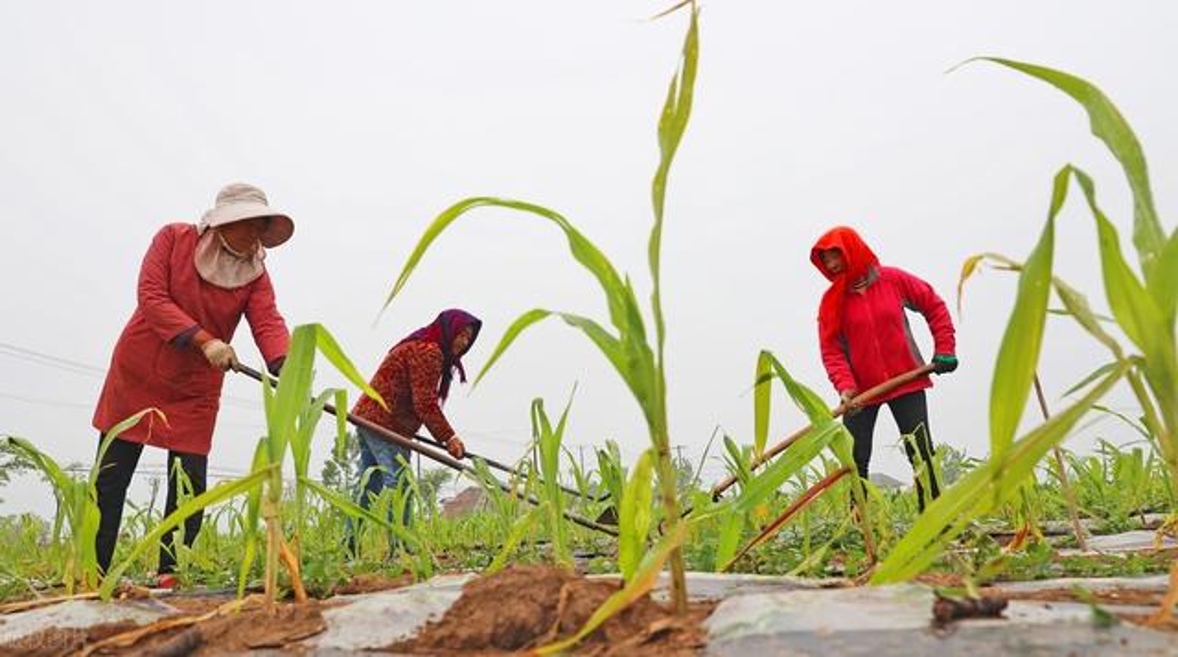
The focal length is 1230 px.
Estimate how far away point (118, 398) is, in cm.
455.4
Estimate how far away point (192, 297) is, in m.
4.647
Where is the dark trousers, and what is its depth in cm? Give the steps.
Pixel: (118, 497)
Opposite edges: (98, 565), (183, 453)
Apparent span = sqrt((183 - 98)^2 + (565 - 453)^2) = 141 px
Physical span: about 50.3 cm
Distance = focal length * physical span / apparent span = 1230 * 50.3 / 141 = 438.8 cm
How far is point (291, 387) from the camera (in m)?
2.708
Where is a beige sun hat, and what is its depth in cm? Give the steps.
Pixel: (247, 208)
Opposite edges: (218, 203), (293, 229)
Apparent span = sqrt((293 - 218)^2 + (229 - 203)^2) = 79 px
Physical span: about 30.9 cm
Distance = focal length * physical span / apparent span = 1230 * 30.9 / 79 = 481.1 cm
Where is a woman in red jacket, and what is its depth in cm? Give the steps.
Pixel: (186, 350)
Opposite edges: (105, 567), (245, 184)
Apparent span = sqrt((245 - 105)^2 + (567 - 184)^2) = 408 px
Physical span: about 153.7 cm
Distance = focal length * physical span / apparent span = 1230 * 153.7 / 408 = 463.4 cm
